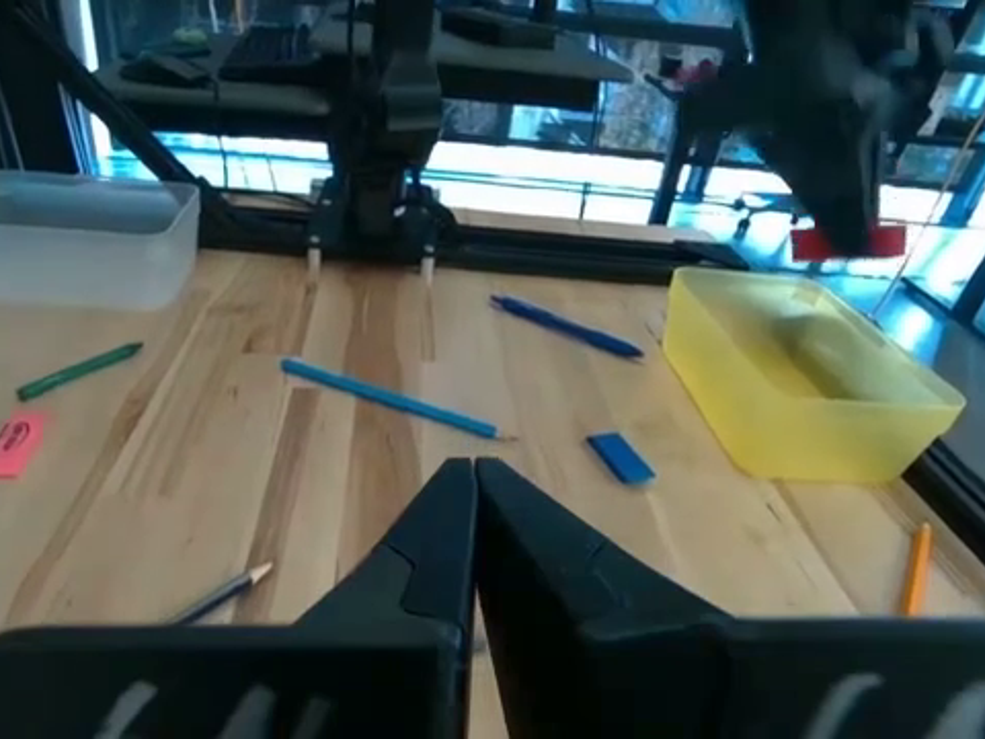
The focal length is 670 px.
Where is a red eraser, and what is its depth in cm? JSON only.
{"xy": [838, 245], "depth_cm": 36.2}
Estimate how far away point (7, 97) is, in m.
0.59
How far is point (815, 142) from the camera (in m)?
0.33
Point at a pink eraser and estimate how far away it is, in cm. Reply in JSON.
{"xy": [13, 442], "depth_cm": 38.4}
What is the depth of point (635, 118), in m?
3.33
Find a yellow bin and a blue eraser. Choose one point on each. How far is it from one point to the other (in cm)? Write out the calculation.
Yellow bin: pixel (807, 380), depth ≈ 52.6 cm
Blue eraser: pixel (620, 458), depth ≈ 41.9 cm
Difference across the image ≈ 18.8 cm
Depth difference = 52.6 - 41.9 = 10.7 cm
Total distance = √(difference across the image² + depth difference²) = √(18.8² + 10.7²) = 21.6 cm
